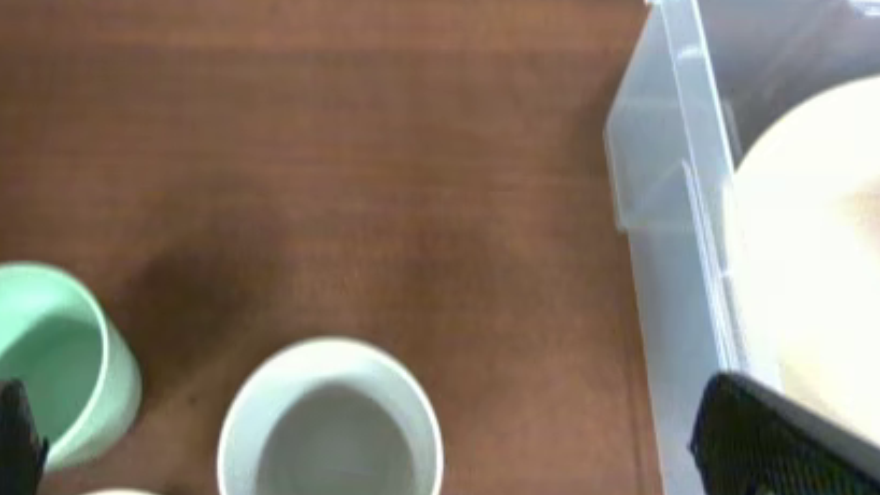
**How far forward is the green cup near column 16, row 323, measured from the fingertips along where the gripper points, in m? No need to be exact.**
0.17 m.

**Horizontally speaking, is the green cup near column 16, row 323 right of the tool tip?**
Nope.

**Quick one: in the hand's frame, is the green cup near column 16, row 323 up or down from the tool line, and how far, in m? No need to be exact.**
0.12 m down.

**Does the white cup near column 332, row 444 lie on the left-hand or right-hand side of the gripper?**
Left.

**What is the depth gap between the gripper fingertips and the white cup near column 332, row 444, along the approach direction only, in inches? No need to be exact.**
6 in.

